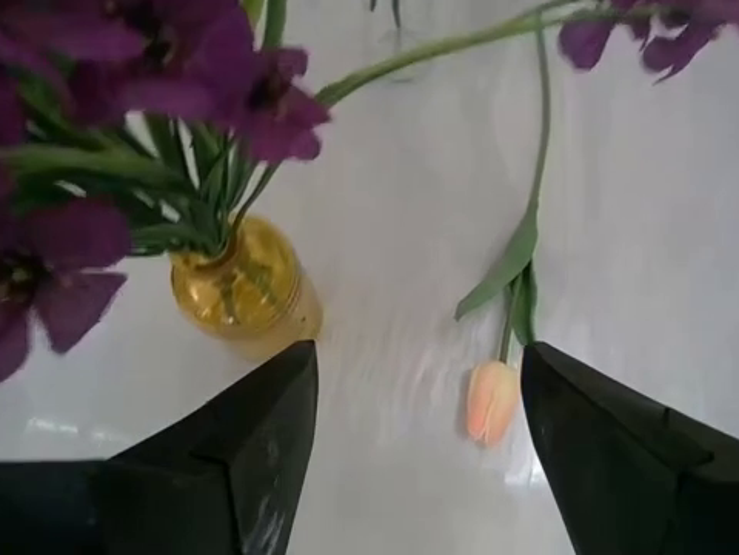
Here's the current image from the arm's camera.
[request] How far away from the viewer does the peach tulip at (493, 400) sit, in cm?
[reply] 27.7 centimetres
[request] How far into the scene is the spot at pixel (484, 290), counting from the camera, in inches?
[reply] 11.9 inches
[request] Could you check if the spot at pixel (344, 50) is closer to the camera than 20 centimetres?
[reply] no
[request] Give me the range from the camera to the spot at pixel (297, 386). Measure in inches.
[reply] 3.3 inches
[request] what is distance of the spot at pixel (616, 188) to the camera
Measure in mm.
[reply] 342 millimetres
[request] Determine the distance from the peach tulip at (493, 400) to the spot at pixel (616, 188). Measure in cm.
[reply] 17.7 centimetres
